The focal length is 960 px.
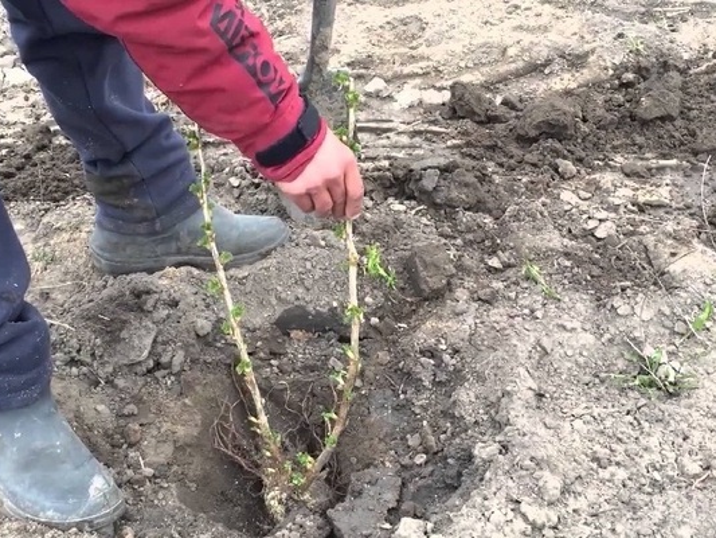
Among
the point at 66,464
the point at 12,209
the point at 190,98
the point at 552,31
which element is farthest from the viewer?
the point at 552,31

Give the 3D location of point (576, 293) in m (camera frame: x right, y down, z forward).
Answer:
(0.60, 0.07, 2.64)

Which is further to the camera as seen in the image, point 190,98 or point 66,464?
point 66,464

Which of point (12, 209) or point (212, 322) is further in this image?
point (12, 209)

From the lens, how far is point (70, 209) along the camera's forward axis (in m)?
3.22

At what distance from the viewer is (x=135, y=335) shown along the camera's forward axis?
2.60 meters

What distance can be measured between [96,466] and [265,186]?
125 centimetres

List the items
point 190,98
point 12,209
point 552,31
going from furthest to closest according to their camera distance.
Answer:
point 552,31 > point 12,209 > point 190,98

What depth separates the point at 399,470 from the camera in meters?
2.30

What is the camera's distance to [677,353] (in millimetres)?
2424

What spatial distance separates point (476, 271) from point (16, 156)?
1.75 meters

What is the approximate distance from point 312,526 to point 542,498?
52 centimetres

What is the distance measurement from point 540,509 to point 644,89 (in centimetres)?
188

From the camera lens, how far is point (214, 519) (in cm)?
233

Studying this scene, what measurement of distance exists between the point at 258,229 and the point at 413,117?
3.03 ft

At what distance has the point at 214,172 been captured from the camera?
129 inches

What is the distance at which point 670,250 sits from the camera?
2.73 meters

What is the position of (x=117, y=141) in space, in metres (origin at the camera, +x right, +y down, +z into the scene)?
(-0.67, -0.35, 2.66)

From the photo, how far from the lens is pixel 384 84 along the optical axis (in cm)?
368

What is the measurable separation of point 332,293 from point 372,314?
5.2 inches

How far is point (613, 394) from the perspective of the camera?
235 centimetres

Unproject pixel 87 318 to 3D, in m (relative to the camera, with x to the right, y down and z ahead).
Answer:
(-0.75, 0.14, 2.67)

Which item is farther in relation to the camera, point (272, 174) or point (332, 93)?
point (332, 93)
